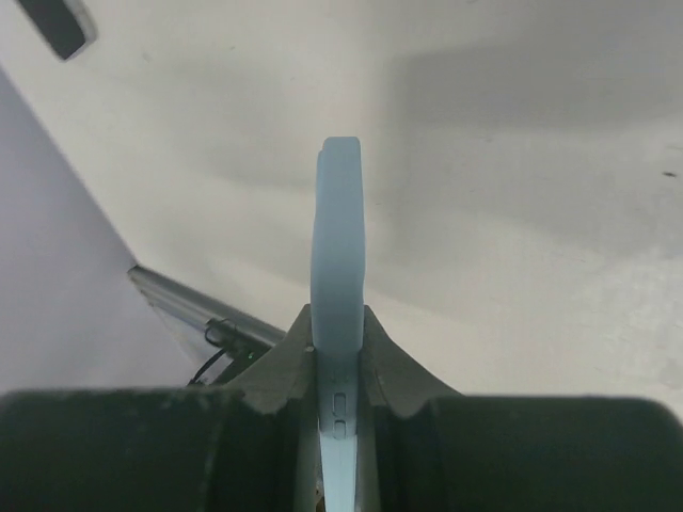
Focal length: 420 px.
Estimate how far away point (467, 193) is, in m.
0.188
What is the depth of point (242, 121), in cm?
25.1
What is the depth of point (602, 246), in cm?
16.6
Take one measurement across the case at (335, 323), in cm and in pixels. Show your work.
Actual span ≈ 1.2 cm
Edges: (311, 323), (362, 324)
Apparent span = √((362 − 311)² + (324 − 323)²) = 51 px
